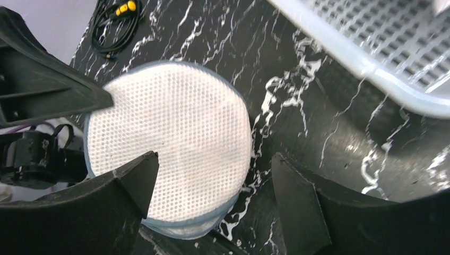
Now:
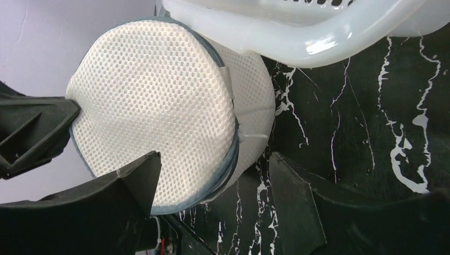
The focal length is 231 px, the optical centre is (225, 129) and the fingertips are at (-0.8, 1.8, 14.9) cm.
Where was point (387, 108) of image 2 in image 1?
[371, 132]
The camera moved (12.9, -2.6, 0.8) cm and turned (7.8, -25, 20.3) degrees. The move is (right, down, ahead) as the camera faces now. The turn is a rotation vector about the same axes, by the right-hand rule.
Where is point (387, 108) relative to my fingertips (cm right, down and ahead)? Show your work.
Same point in image 1: (371, 132)
Lens distortion: small
With the camera's turn undone = (371, 132) rotated by (-7.8, 25, -20.3) degrees = (571, 71)
Disparity in x = 571 - 387 = 184 px
Pixels from centre = 571 - 225 = 346 px
Depth = (focal length · move right - pixels from centre · move ahead) / disparity = (231 · 12.9 - 346 · 0.8) / 184 = (2979.9 - 276.8) / 184 = 2703.1 / 184 = 14.7 cm
Right of the camera = (x - centre x) · depth / focal length = (387 - 225) · 14.7 / 231 = 10.3 cm
Down from the camera = (y - centre y) · depth / focal length = (108 - 129) · 14.7 / 231 = -1.3 cm
Offset = (right, down, depth) - fingertips = (10.3, -1.3, 14.7) - (-0.8, 1.8, 14.9) = (11.1, -3.1, -0.2) cm
Is that point where the fingertips would close? no
